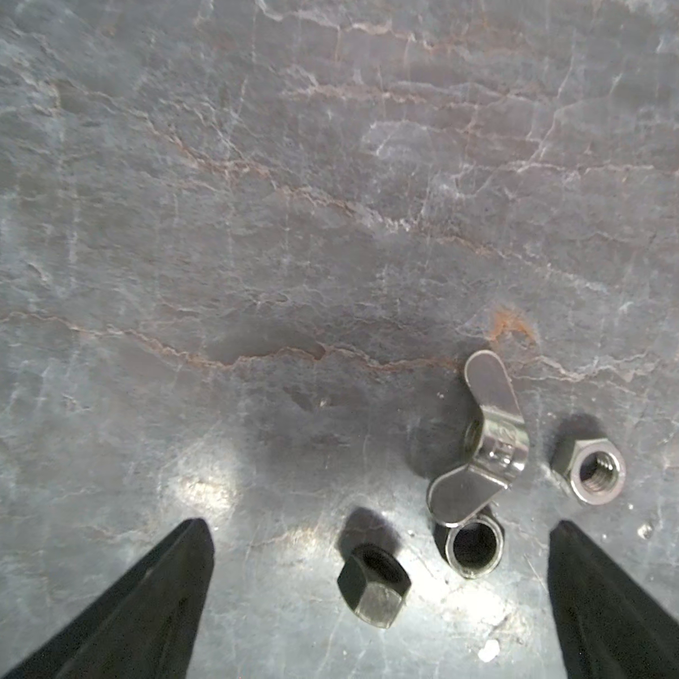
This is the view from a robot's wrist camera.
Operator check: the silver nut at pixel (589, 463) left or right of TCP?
right

